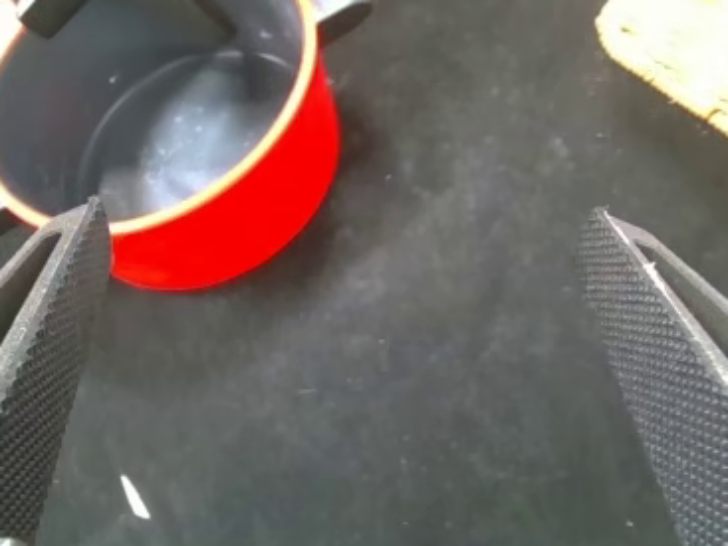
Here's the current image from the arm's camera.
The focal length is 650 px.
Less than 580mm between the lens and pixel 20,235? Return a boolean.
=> true
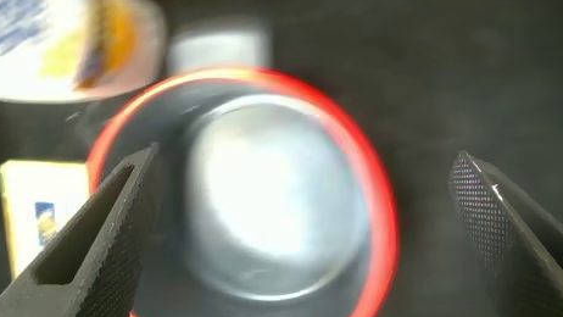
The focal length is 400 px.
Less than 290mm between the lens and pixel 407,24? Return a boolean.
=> true
